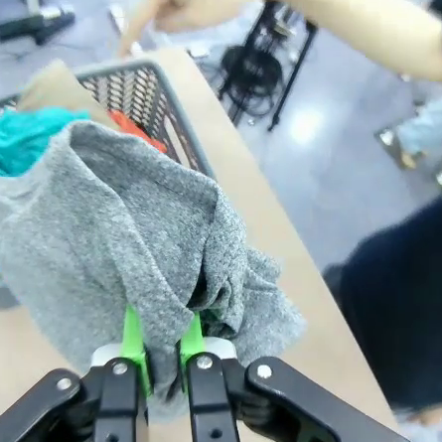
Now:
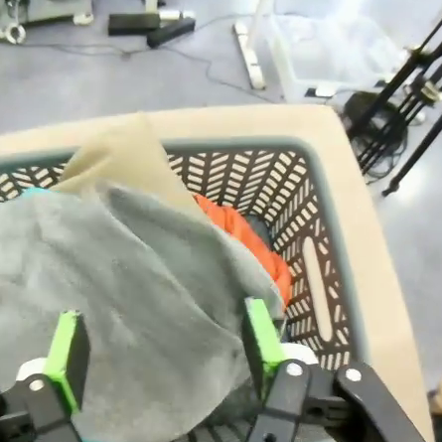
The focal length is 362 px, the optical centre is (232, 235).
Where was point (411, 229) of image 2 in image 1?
[303, 156]
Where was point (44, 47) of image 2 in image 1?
out of view
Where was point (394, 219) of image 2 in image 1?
[286, 150]
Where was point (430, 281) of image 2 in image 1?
[329, 195]
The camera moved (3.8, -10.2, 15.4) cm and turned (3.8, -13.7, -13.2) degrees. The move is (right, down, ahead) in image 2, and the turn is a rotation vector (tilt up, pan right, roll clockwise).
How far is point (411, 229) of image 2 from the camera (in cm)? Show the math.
In image 1: (303, 156)
Lens distortion: too large to triangulate
Depth by eye ≈ 123.3 cm
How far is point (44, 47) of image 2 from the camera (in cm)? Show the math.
In image 1: out of view, so can't triangulate
Depth by eye ≈ 151.8 cm
